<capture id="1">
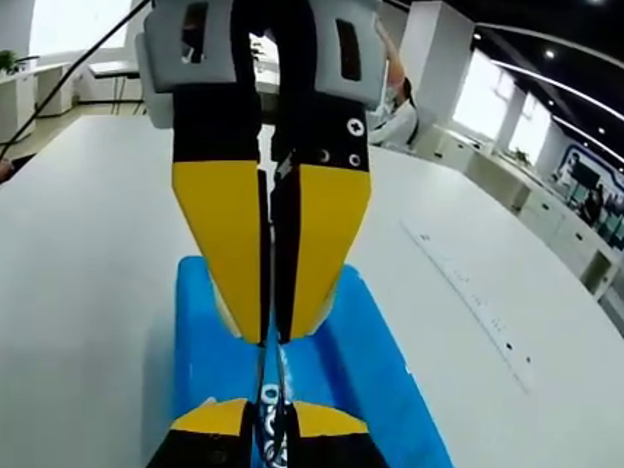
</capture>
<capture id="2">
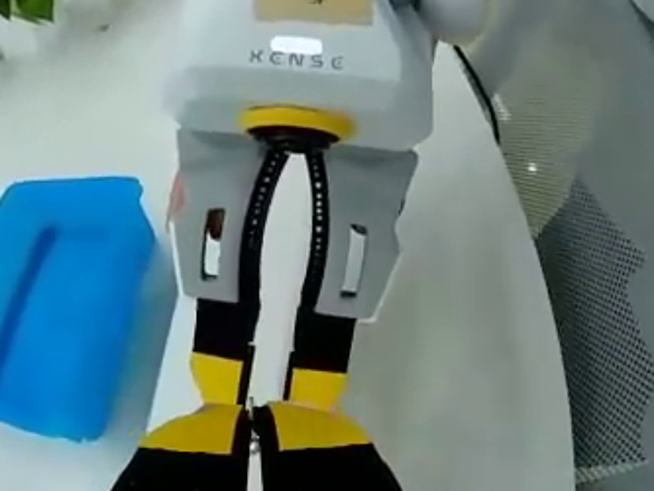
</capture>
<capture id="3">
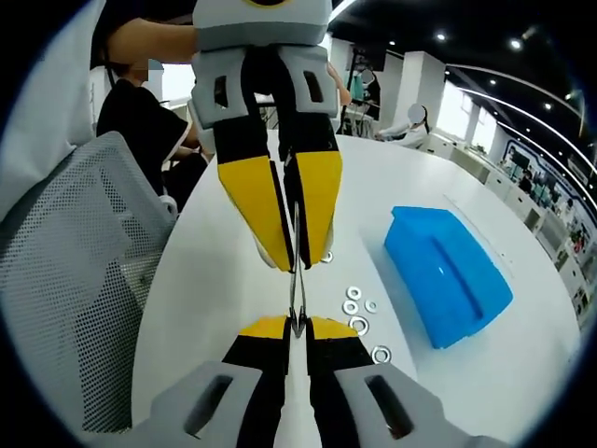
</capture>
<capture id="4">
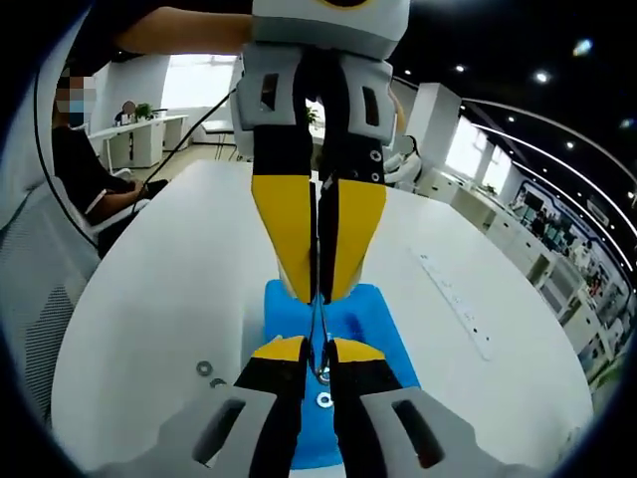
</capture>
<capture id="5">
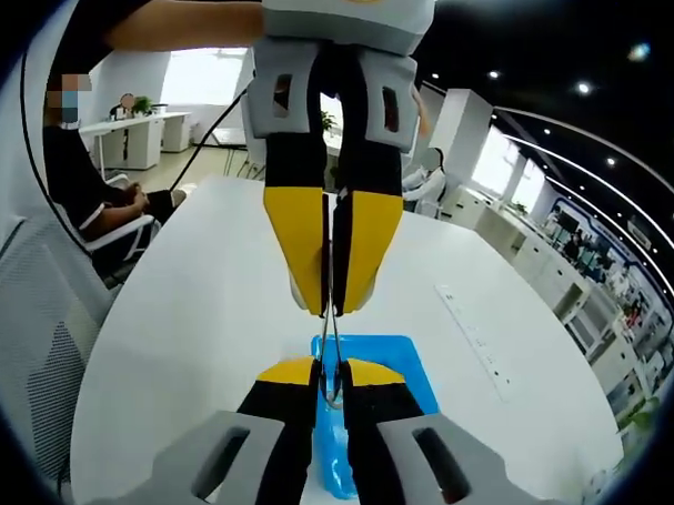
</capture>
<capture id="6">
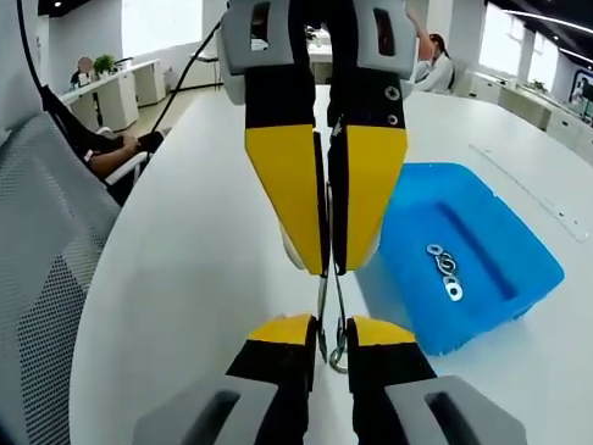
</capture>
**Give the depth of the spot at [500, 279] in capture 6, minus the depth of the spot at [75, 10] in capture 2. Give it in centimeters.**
-41.2

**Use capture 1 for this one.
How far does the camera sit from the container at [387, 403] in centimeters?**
15.3

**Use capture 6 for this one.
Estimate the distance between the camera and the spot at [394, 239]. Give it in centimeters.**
18.1

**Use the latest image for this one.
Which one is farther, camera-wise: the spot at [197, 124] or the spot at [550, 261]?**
spot at [197, 124]

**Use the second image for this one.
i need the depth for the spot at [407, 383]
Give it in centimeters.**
21.9

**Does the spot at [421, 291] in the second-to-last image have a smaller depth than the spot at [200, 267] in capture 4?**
No

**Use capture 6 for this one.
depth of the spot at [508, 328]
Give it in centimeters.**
13.9

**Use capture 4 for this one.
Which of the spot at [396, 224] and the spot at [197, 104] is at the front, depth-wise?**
spot at [396, 224]

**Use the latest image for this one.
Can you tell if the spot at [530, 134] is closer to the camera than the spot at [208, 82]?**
Yes

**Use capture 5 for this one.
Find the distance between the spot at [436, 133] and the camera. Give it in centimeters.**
389.5

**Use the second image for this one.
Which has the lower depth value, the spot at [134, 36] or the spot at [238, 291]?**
spot at [238, 291]

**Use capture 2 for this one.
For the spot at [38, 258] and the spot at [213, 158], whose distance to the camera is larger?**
spot at [38, 258]

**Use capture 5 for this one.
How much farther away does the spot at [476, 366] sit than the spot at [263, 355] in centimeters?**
6.5

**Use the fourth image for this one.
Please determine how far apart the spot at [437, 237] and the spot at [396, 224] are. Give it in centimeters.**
13.8

